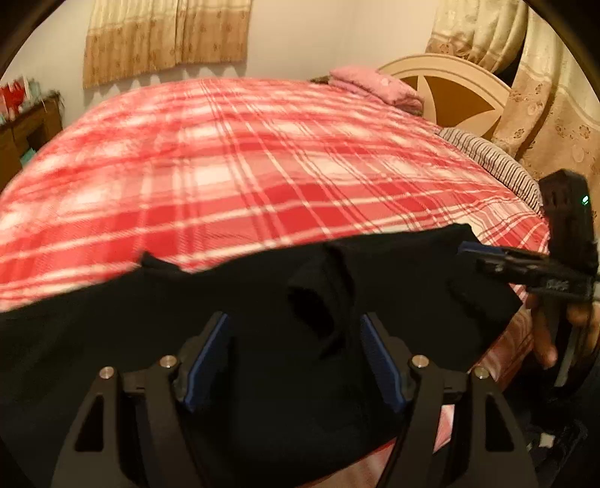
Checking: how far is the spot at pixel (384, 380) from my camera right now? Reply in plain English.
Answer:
The spot at pixel (384, 380) appears at a camera distance of 71 mm.
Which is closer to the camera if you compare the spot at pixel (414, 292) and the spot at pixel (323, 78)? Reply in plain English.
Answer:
Of the spot at pixel (414, 292) and the spot at pixel (323, 78), the lower depth value goes to the spot at pixel (414, 292).
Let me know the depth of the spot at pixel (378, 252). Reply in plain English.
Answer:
The spot at pixel (378, 252) lies at roughly 174 mm from the camera.
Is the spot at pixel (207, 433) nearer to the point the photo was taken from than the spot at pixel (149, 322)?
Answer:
Yes.
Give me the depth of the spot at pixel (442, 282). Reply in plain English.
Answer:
From the viewpoint of this photo, the spot at pixel (442, 282) is 179 mm away.
